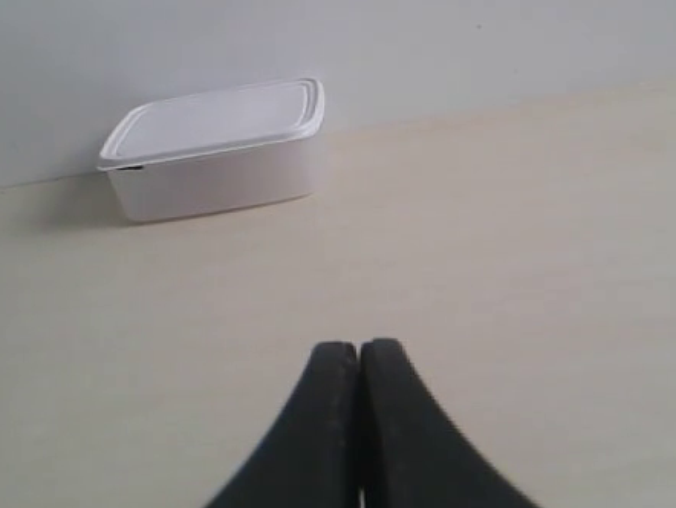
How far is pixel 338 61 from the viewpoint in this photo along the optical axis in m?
0.688

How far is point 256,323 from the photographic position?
485 mm

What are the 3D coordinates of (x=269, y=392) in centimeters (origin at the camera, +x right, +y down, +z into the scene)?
(-3.8, 7.6, 42.8)

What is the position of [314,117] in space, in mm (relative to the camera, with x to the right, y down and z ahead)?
(-19, -109, 595)

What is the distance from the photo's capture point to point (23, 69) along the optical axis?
696 millimetres

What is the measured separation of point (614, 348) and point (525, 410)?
66mm

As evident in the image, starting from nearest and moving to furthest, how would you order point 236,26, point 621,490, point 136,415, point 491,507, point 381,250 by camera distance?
point 491,507 < point 621,490 < point 136,415 < point 381,250 < point 236,26

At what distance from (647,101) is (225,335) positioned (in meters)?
0.432

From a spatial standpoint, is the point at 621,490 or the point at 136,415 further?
the point at 136,415

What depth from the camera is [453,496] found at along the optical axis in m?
0.076

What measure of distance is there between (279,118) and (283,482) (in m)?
0.546

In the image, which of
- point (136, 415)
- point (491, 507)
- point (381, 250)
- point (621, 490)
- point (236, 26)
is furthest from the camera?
point (236, 26)

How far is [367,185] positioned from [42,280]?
0.264m

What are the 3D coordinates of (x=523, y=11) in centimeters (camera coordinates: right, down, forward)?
(16.6, -21.6, 65.7)

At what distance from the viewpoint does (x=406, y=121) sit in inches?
28.31

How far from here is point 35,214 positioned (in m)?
0.692

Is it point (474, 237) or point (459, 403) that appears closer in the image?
point (459, 403)

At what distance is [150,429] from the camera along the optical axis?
42.2cm

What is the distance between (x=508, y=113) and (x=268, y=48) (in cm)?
23.1

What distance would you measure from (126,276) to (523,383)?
1.010 feet

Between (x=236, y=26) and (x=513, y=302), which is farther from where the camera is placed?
(x=236, y=26)

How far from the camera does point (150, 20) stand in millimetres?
667

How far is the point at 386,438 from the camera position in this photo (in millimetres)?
89
